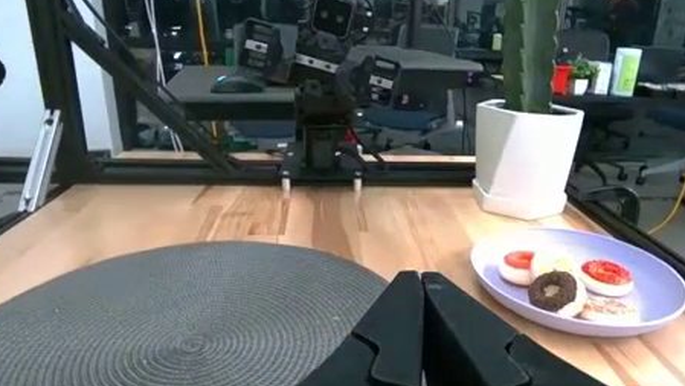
Operator: camera to point [311, 122] distance pls
Use millimetres.
Robot: approx. 738 millimetres
Operator: I'm trying to tell which is farther from the camera, the chocolate donut at [553, 292] or point [411, 162].
Robot: point [411, 162]
Operator: Guess how far point [237, 81] is from the lens. Use millimetres.
Robot: approx. 1172 millimetres
Operator: how far is point [311, 122] from the chocolate donut at [553, 292] in real life
Use millimetres.
Robot: approx. 439 millimetres
